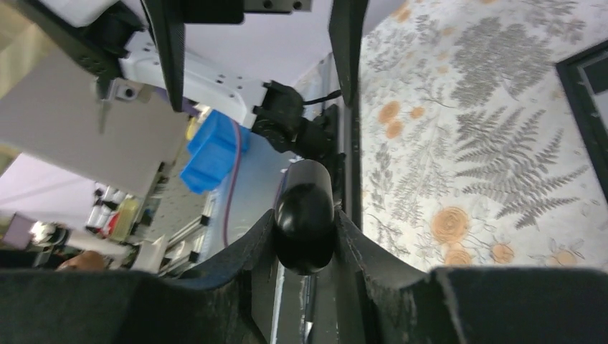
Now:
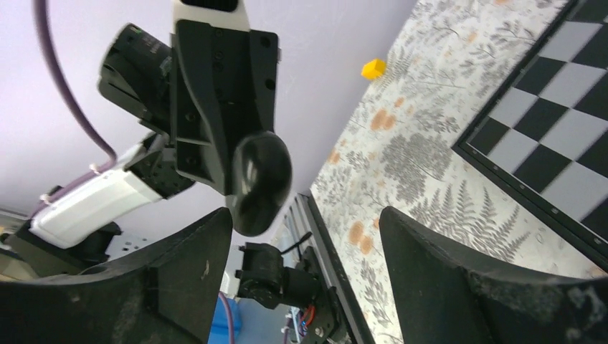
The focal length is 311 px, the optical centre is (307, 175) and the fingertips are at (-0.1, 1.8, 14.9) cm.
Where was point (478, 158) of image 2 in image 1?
[580, 93]
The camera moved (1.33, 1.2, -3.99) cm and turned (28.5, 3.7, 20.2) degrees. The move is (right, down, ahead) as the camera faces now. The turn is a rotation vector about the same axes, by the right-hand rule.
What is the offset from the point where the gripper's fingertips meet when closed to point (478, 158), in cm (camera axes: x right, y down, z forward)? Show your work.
Same point in image 1: (580, 93)
Lens distortion: small
Without the rotation = (580, 93) rotated by (-28.5, -3.7, -20.2) degrees = (516, 171)
Parallax in x = 516 - 478 = 38 px
Pixels from centre = 516 - 307 = 209 px
Depth = (focal length × move right - pixels from centre × move ahead) / parallax = (311 × 1.33 - 209 × (-3.99)) / 38 = (413.63 - (-833.91)) / 38 = 1247.54 / 38 = 32.8 cm
Right of the camera ≈ 18.2 cm
Down from the camera ≈ -1.8 cm
From the fingertips = (right, down, depth) - fingertips = (18.2, -1.8, 32.8) - (-0.1, 1.8, 14.9) = (18.3, -3.6, 17.9) cm
Is that point where the fingertips would close? no
